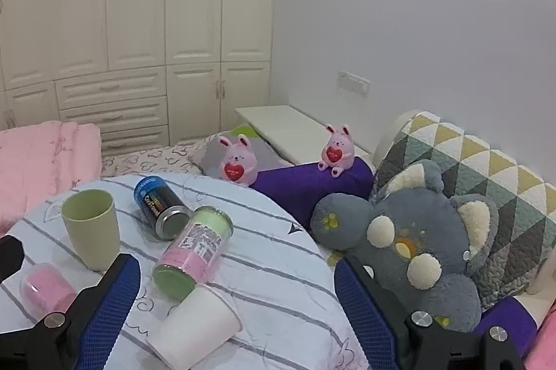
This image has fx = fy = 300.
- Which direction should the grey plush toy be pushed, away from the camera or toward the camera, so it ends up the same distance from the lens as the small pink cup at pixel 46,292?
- toward the camera
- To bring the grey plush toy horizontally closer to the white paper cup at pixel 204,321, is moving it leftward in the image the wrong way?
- no
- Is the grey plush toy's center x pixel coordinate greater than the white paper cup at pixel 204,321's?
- yes
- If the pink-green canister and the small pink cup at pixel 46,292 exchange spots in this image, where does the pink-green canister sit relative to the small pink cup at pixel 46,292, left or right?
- left
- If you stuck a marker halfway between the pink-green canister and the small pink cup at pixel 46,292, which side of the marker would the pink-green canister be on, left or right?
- right
